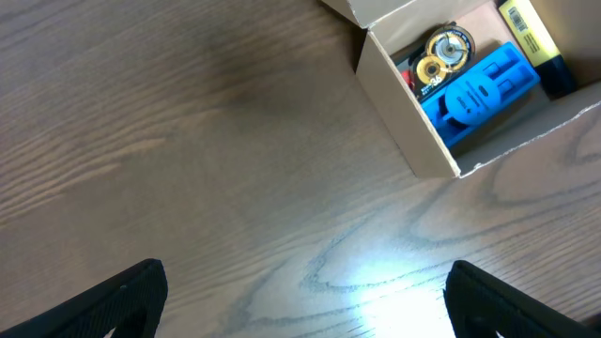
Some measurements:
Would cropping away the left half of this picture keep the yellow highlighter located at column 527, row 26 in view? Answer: yes
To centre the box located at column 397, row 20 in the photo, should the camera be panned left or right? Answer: right
